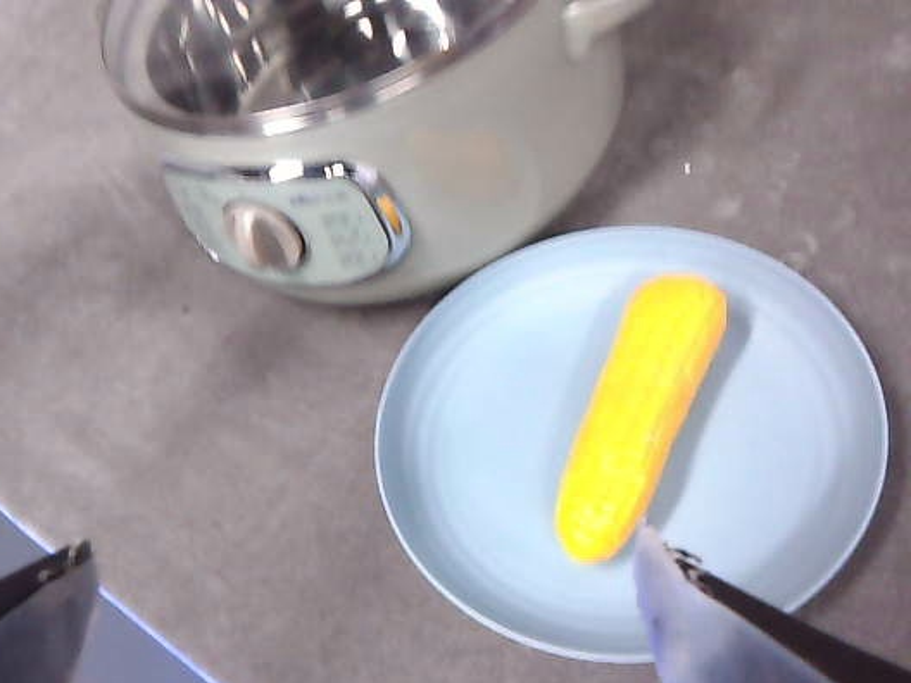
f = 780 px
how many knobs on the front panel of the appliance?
One knob
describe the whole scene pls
A pale electric pot with a shiny metal interior and a front control knob sits on a grey-brown surface. In front of it is a light blue round plate holding a yellow ear of corn. Two gripper fingers come in from the bottom of the frame.
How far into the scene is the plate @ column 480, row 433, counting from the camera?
Somewhere near 361 mm.
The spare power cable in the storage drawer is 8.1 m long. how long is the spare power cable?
8.1 m
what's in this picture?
A gripper is reaching toward a yellow corn cob on a light blue plate, with an electric cooking pot next to it.
